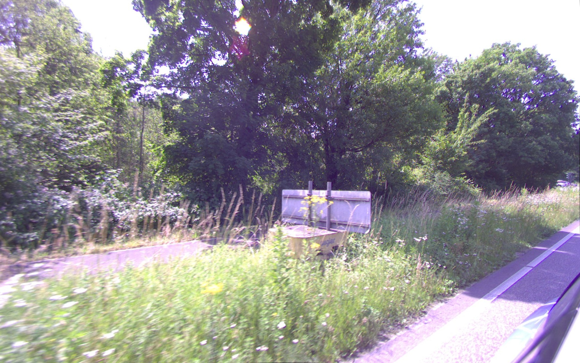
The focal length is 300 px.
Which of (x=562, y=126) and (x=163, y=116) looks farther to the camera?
(x=562, y=126)

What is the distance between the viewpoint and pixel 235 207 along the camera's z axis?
1104 centimetres

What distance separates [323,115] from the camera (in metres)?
12.7

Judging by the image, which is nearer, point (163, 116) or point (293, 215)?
point (293, 215)

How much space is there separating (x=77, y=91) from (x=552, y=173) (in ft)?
163

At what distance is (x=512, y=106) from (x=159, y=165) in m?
32.1

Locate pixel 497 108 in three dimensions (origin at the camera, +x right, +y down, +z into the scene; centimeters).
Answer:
(1564, -496, 2216)

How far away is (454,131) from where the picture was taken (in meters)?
27.5

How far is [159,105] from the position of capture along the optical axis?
11.6 meters

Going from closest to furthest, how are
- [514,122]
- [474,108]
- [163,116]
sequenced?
[163,116]
[474,108]
[514,122]

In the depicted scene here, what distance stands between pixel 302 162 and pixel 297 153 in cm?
50

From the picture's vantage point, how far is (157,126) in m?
12.8

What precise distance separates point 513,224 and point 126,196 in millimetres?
11223

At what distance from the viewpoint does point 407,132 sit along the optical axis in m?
15.9

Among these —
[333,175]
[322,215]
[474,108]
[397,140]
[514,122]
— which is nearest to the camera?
[322,215]

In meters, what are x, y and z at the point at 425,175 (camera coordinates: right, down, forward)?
(10.71, -0.21, 23.04)

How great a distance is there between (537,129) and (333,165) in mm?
29085

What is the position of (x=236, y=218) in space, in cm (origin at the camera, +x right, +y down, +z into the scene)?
(-182, 143, 1089)

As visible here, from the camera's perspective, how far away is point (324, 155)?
1685 centimetres

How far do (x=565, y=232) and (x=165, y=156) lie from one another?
47.2ft

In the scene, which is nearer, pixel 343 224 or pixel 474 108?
pixel 343 224

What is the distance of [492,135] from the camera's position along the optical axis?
1074 inches

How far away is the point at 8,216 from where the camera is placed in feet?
22.3
